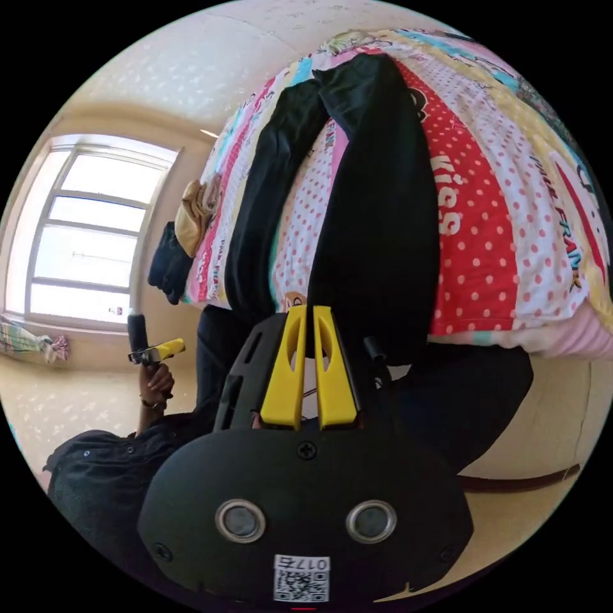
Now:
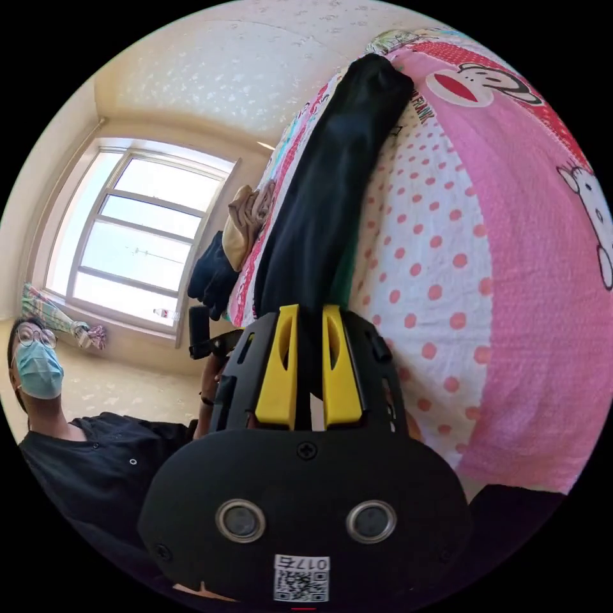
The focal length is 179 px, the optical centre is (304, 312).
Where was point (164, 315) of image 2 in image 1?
[119, 313]
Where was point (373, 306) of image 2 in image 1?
[285, 259]
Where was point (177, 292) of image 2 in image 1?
[128, 288]
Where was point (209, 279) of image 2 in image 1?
[167, 266]
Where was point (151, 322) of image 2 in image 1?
[108, 323]
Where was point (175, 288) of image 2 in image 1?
[127, 285]
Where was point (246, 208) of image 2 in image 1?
[197, 201]
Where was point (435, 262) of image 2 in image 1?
[307, 236]
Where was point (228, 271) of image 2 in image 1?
[183, 257]
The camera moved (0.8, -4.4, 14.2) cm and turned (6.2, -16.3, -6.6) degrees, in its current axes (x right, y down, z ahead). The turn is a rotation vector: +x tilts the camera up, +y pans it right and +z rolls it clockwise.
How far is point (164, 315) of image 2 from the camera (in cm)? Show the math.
Same point in image 1: (119, 313)
Lens distortion: too large to triangulate
Depth by eye ~ 124.7 cm
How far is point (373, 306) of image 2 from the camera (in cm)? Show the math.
Same point in image 1: (285, 259)
Lens distortion: small
Without the rotation = (285, 259) rotated by (-6.2, 16.3, 6.6) degrees = (341, 280)
Shift in x = 341 - 373 = -32 px
Pixels from centre = 341 - 304 = 37 px
Depth = (focal length * move right - pixels from centre * move ahead) / shift = (179 * 0.8 - 37 * 14.2) / (-32) = (143.2 - 525.4) / (-32) = -382.2 / (-32) = 11.9 cm
